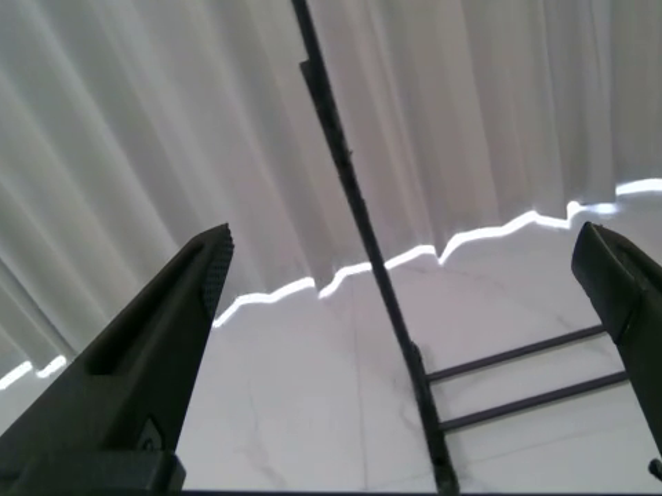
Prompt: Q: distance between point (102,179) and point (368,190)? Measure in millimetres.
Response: 822 mm

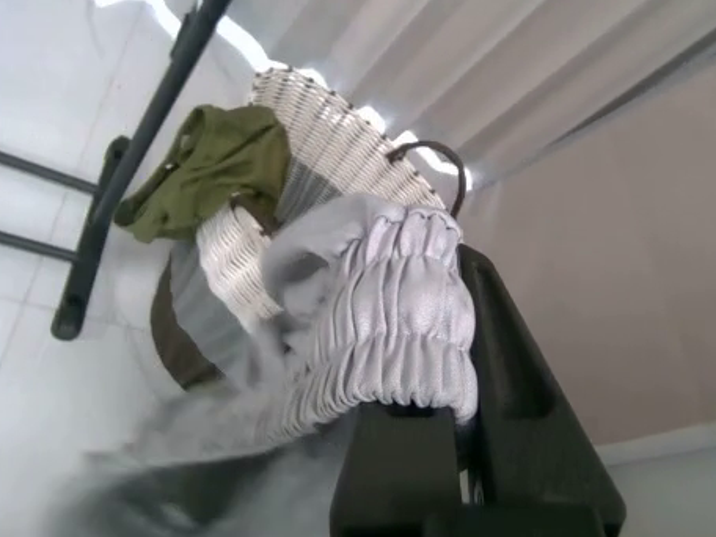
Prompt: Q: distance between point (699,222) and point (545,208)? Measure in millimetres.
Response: 388 mm

